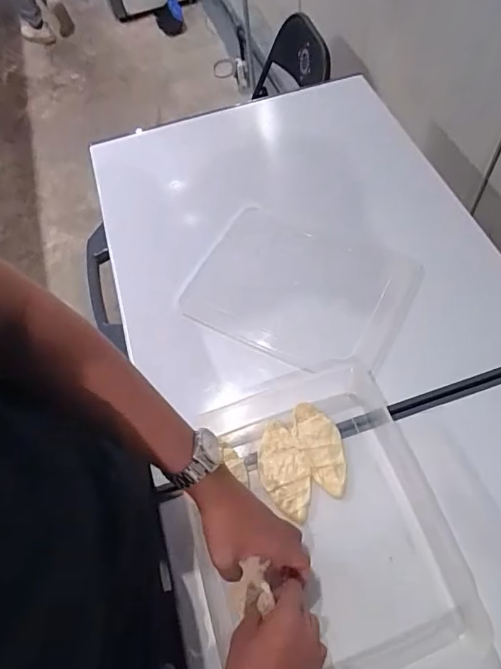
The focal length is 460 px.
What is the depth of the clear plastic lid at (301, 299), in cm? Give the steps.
Endpoints: (213, 246), (399, 330)
Physical span ≈ 35.6 cm
Apparent span = √((399 - 213)² + (330 - 246)²) = 204 px
Distance = focal length · physical span / apparent span = 460 · 35.6 / 204 = 80.3 cm
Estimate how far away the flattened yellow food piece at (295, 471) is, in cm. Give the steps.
Endpoints: (291, 416), (342, 496)
Physical span ≈ 13.4 cm
Apparent span = √((342 - 291)² + (496 - 416)²) = 95 px
Distance = focal length · physical span / apparent span = 460 · 13.4 / 95 = 64.9 cm
